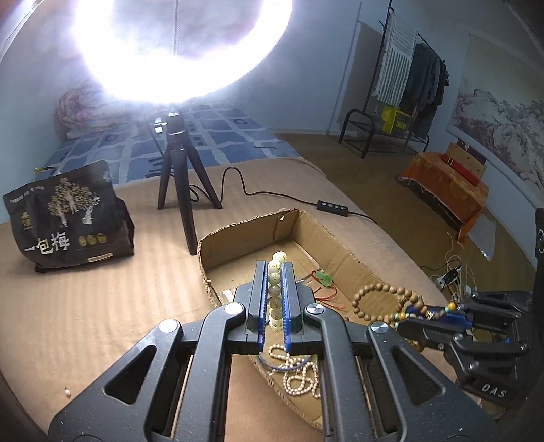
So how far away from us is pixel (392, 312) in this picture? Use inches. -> Around 9 in.
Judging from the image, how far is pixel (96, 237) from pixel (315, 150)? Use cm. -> Around 161 cm.
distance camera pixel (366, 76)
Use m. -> Around 1.73 m.
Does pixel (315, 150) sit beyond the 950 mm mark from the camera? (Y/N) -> Y.
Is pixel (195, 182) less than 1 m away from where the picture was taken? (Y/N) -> Y.
